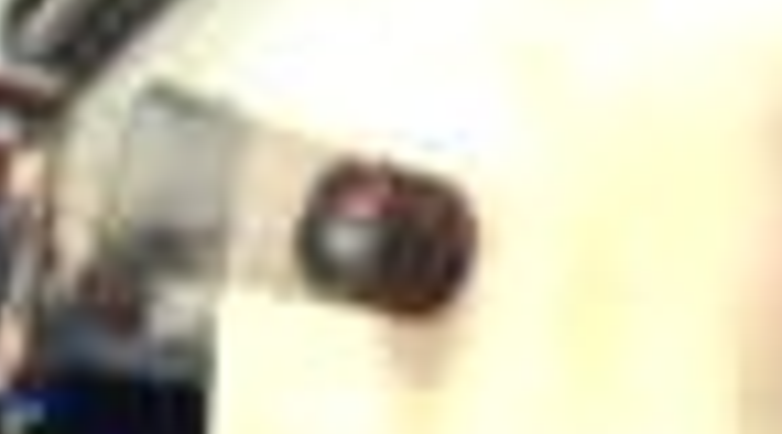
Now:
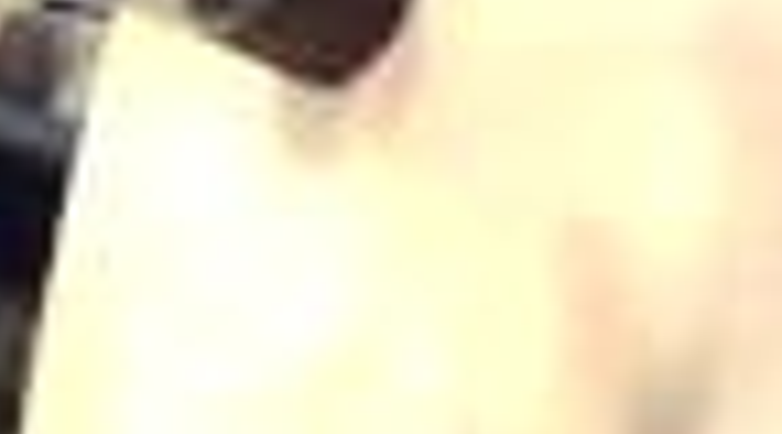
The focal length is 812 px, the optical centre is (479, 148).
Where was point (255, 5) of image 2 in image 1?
[358, 274]
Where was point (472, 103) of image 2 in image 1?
[533, 322]
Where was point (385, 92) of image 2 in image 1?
[472, 314]
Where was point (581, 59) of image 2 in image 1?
[606, 280]
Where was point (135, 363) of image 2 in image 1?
out of view
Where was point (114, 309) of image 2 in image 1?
out of view
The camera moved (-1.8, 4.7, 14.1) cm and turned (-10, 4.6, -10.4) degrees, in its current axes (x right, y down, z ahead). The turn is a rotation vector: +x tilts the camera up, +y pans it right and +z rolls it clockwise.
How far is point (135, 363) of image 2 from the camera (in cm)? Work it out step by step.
Match in image 1: out of view, so can't triangulate
Estimated depth ≈ 55.9 cm
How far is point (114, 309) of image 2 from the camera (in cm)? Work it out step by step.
Match in image 1: out of view, so can't triangulate
Estimated depth ≈ 59.9 cm
